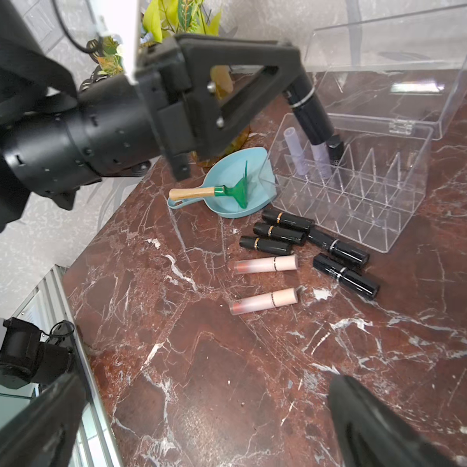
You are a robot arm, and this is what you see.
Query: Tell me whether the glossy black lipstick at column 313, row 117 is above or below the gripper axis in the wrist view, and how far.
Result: Up: 2.9 inches.
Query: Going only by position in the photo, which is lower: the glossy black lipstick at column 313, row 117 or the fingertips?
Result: The fingertips.
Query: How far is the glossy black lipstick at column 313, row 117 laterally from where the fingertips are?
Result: Right: 3.2 inches.
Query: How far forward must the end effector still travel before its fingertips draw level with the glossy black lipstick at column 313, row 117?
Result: 6.2 inches.
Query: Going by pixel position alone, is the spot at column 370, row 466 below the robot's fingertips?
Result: Yes.
